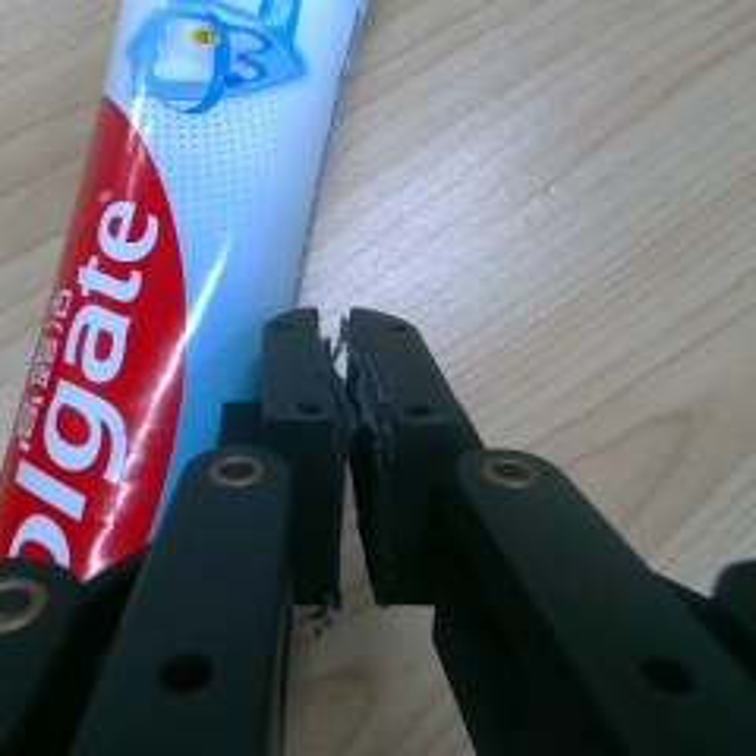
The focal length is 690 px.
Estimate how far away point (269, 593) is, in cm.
5.8
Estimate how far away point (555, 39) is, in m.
0.161
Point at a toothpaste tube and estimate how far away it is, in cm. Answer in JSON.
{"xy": [228, 70], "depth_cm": 11.8}
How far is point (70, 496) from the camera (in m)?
0.091
